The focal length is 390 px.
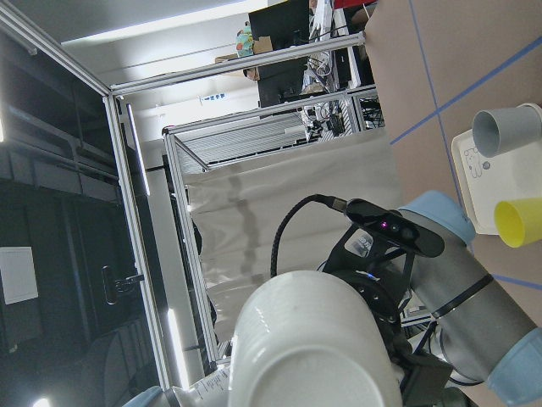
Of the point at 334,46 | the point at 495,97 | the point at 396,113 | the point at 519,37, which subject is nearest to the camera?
the point at 519,37

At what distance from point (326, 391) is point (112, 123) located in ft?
4.426

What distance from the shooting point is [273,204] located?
1.936 metres

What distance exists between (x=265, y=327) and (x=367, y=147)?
182.0 centimetres

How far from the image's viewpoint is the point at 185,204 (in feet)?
6.391

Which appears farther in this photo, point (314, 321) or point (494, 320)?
point (494, 320)

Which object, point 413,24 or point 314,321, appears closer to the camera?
point 314,321

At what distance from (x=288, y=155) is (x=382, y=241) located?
63.74 inches

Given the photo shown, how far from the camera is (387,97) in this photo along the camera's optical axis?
1.279m

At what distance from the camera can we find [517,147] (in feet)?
2.030

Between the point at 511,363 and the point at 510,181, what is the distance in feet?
1.585

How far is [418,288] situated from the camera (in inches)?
15.78

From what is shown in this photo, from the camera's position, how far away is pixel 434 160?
103.1 centimetres

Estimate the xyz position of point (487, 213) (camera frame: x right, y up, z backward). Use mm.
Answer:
(458, -23, -832)

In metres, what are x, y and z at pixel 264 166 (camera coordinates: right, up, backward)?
(-0.037, 0.177, -1.946)

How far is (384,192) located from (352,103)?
479 millimetres

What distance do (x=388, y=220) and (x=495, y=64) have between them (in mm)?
535

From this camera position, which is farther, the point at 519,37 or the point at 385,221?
the point at 519,37

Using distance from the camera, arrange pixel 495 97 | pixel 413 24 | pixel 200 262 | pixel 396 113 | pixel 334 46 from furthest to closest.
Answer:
pixel 200 262
pixel 334 46
pixel 396 113
pixel 413 24
pixel 495 97

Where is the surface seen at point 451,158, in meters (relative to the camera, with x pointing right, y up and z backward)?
(0.431, 0.106, -0.939)

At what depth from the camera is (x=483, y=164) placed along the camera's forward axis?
2.644 ft

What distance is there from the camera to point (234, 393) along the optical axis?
19.1 cm

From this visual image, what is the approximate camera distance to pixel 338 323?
0.645 feet
